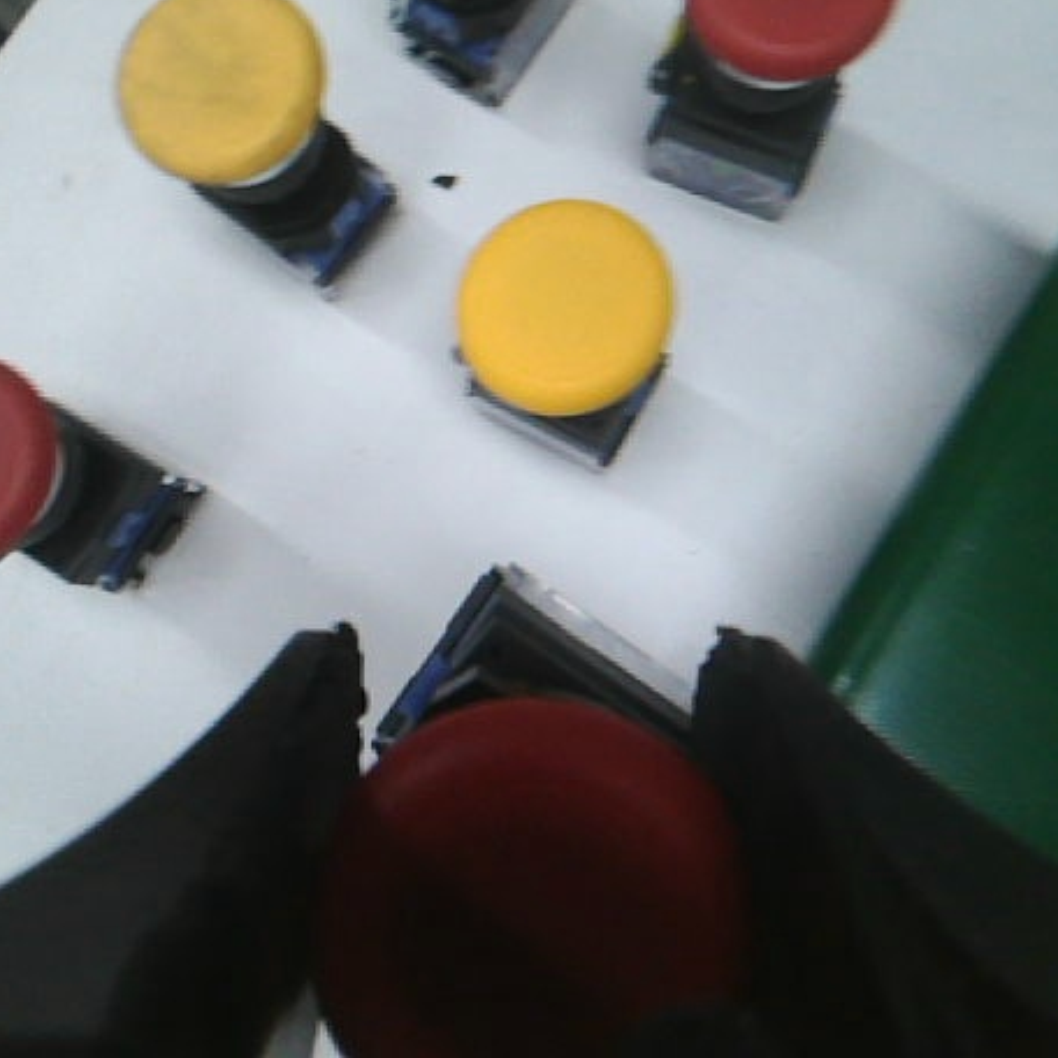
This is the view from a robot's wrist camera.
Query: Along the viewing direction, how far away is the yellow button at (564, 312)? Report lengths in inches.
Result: About 8.5 in
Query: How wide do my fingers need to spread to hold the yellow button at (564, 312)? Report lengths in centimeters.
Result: About 4.2 cm
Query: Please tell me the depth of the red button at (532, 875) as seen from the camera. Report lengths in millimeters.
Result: About 99 mm
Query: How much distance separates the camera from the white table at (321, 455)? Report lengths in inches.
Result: About 10.8 in
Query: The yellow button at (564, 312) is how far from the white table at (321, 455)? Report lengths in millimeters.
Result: About 87 mm
